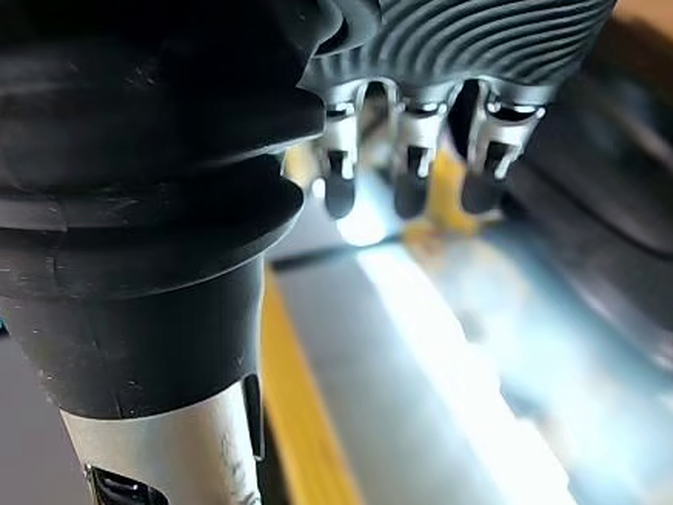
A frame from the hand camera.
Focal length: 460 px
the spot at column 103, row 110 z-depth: 47 millimetres
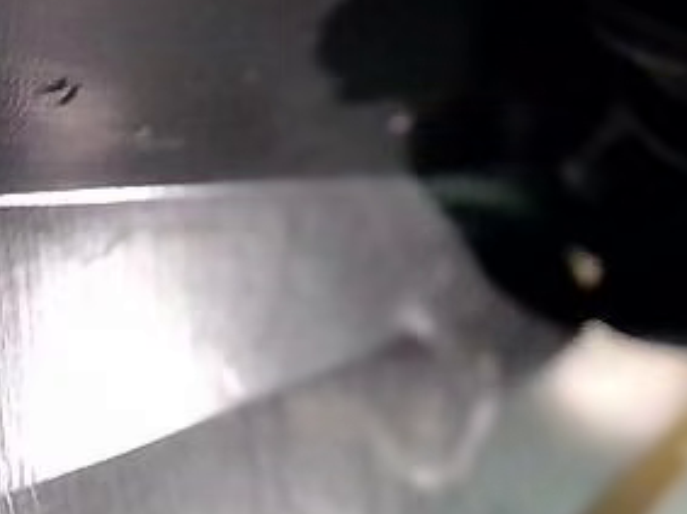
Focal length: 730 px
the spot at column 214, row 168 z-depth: 71 millimetres
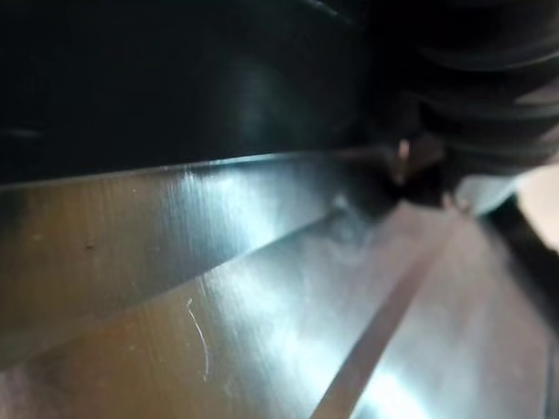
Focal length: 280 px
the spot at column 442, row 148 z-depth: 81 millimetres
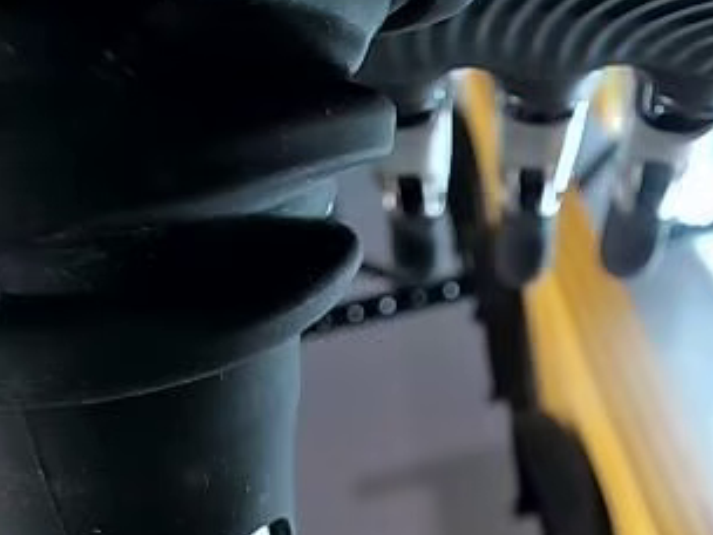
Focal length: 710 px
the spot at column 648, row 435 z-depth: 410 millimetres
